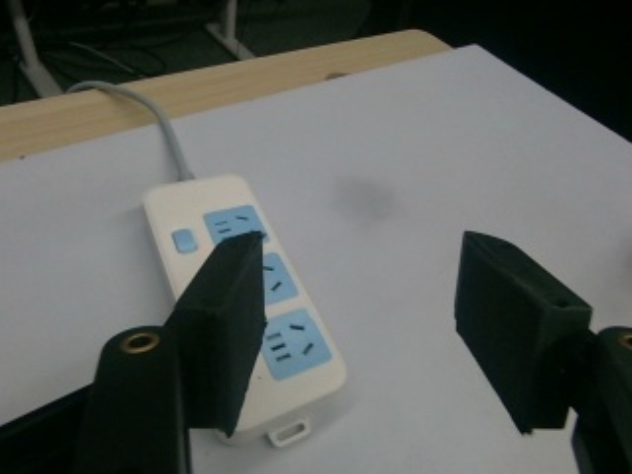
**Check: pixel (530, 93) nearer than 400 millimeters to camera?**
no

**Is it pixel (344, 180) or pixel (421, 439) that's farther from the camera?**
pixel (344, 180)

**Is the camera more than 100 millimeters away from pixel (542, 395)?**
no

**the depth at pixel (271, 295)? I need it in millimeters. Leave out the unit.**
245

